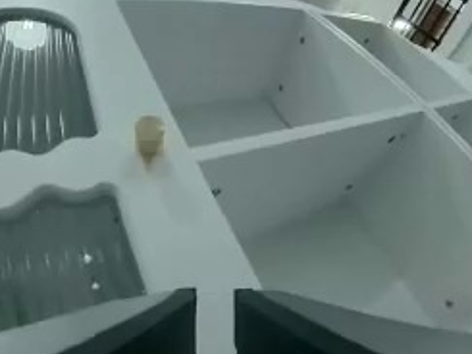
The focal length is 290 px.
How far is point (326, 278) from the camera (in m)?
0.431
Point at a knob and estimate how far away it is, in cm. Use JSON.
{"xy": [149, 133], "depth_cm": 18.7}
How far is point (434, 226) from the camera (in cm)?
40.0
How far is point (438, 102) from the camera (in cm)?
42.7
